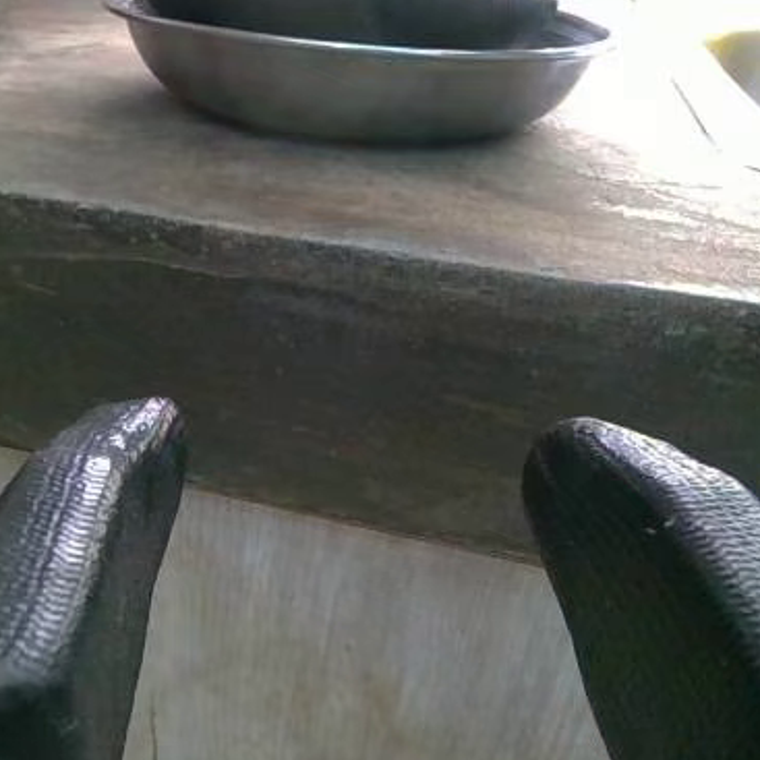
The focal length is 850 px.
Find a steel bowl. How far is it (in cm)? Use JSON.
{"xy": [330, 90], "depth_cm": 22.3}
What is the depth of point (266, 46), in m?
0.215
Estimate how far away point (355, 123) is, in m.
0.235
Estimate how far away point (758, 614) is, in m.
0.062
